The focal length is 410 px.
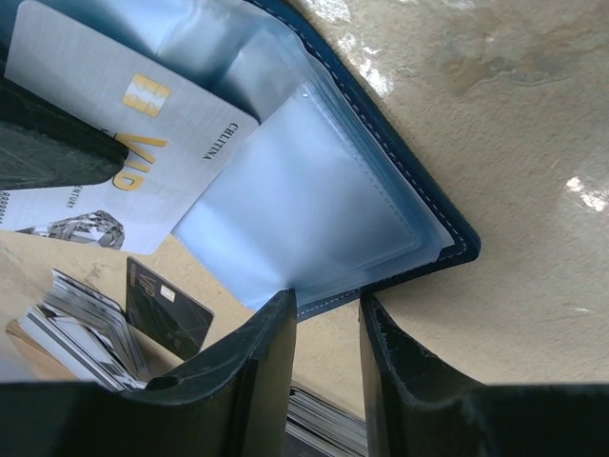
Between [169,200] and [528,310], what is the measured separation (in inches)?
4.64

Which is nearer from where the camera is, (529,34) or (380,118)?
(529,34)

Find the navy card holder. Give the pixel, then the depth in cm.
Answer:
(434,238), 11.2 cm

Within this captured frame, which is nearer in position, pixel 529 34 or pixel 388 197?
pixel 529 34

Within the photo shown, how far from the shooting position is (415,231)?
0.112 meters

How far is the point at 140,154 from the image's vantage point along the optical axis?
0.122m

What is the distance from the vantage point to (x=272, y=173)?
0.120 m

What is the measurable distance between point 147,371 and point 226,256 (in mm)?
217

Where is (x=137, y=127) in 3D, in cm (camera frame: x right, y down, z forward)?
(-4.4, -2.7, 11.5)

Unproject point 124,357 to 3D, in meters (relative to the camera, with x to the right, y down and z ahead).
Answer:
(-0.119, 0.086, 0.283)

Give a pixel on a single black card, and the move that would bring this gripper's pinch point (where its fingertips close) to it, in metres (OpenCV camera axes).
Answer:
(167,309), offset (-0.084, 0.020, 0.089)

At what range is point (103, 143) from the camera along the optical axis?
0.114m

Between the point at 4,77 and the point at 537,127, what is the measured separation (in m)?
0.121

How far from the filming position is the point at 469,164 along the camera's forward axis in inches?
3.82

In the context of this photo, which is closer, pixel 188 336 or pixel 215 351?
pixel 215 351

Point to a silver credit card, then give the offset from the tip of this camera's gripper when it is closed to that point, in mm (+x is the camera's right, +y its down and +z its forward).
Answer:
(129, 124), offset (-54, -53, -34)

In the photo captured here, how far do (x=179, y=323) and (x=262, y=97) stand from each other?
17.2 centimetres

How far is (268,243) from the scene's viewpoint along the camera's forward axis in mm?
136

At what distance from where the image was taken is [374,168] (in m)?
0.107

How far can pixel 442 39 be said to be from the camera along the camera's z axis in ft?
0.273
